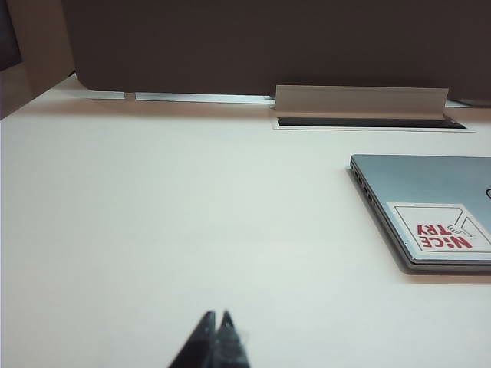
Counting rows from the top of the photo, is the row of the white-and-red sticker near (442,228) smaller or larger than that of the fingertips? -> The row number is smaller for the white-and-red sticker near (442,228).
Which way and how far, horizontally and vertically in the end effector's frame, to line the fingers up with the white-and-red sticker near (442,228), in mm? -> It's 210 millimeters right and 142 millimeters down.
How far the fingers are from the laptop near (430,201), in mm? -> Something like 393 millimeters.
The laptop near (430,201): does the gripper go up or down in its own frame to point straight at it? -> Move the gripper down.
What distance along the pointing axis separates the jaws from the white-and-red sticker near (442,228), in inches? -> 9.5 inches.
